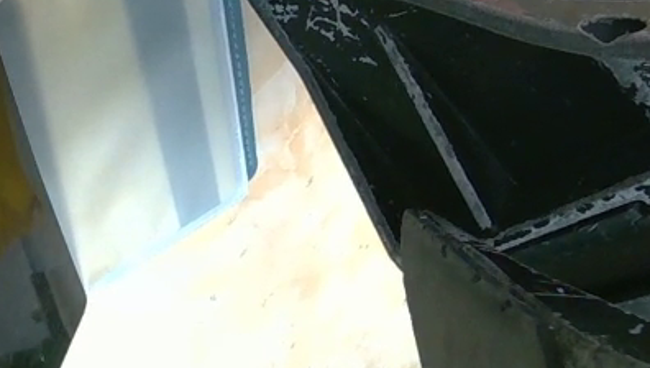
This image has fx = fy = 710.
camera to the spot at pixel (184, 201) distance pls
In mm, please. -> approximately 185 mm
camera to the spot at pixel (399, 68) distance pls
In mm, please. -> approximately 151 mm
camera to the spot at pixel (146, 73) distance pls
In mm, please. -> approximately 152 mm
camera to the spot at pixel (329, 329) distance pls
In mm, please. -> approximately 312 mm
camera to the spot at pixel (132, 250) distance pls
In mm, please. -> approximately 178 mm
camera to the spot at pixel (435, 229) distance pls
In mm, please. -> approximately 142 mm
